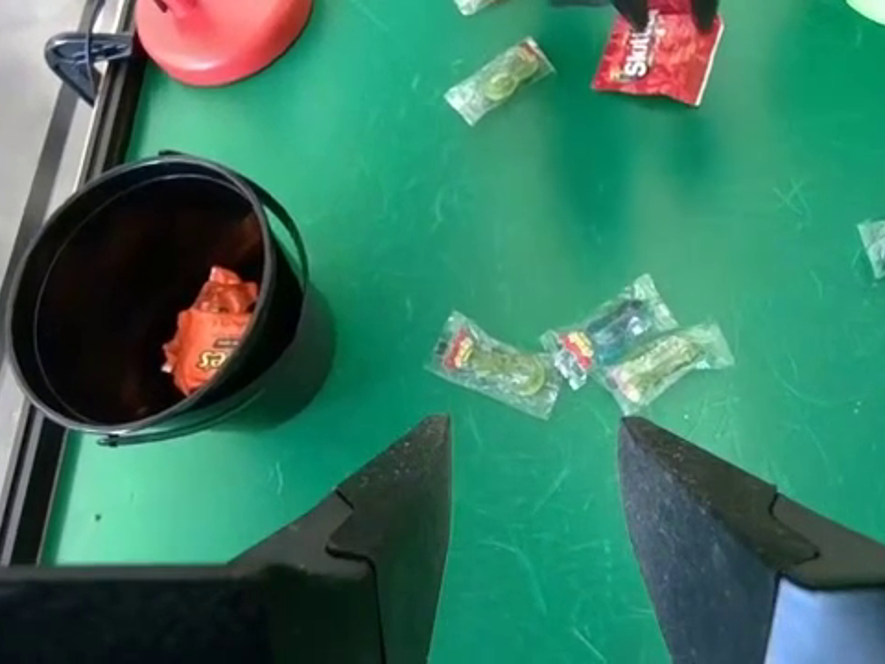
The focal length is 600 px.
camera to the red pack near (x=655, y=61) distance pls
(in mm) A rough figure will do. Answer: 405 millimetres
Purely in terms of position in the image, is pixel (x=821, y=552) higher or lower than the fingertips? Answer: lower
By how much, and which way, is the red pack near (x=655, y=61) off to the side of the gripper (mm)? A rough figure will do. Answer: right 106 millimetres
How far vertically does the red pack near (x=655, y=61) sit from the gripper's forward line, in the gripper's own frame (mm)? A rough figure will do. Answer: up 94 millimetres
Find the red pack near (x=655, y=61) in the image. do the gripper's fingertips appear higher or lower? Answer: lower
